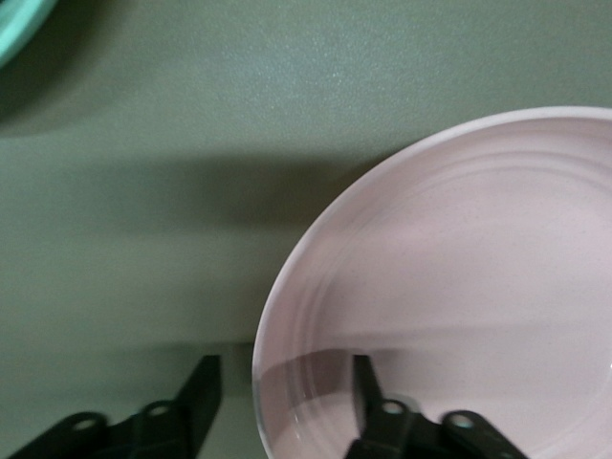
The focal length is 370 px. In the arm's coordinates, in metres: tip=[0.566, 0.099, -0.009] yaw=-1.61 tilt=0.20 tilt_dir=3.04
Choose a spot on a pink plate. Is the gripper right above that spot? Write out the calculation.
Pink plate: at (457, 267)
Where the gripper would land: (285, 373)
Error right in the picture ≈ 0.071 m
Error up in the picture ≈ 0.050 m
Picture right, in the arm's axes = (cos(yaw), sin(yaw)) = (cos(-1.61), sin(-1.61)) = (-0.039, -0.999)
Picture up, in the arm's axes = (-sin(yaw), cos(yaw)) = (0.999, -0.039)
Move = error right × picture right + error up × picture up = 0.071 × (-0.039, -0.999) + 0.050 × (0.999, -0.039) = (0.047, -0.073) m
New position = tip + move = (0.566, 0.099) + (0.047, -0.073) = (0.613, 0.026) m
Distance to move = √(0.047² + (-0.073)²) = 0.087 m
Lined up (within 0.02 m)? 0.087 ≥ 0.02, so no
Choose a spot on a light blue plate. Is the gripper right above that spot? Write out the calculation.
Light blue plate: at (22, 16)
Where the gripper would land: (285, 373)
Error right in the picture ≈ -0.064 m
Error up in the picture ≈ 0.135 m
Picture right, in the arm's axes = (cos(yaw), sin(yaw)) = (cos(-1.61), sin(-1.61)) = (-0.039, -0.999)
Picture up, in the arm's axes = (-sin(yaw), cos(yaw)) = (0.999, -0.039)
Move = error right × picture right + error up × picture up = -0.064 × (-0.039, -0.999) + 0.135 × (0.999, -0.039) = (0.137, 0.059) m
New position = tip + move = (0.566, 0.099) + (0.137, 0.059) = (0.703, 0.158) m
Distance to move = √(0.137² + 0.059²) = 0.149 m
Lined up (within 0.02 m)? 0.149 ≥ 0.02, so no
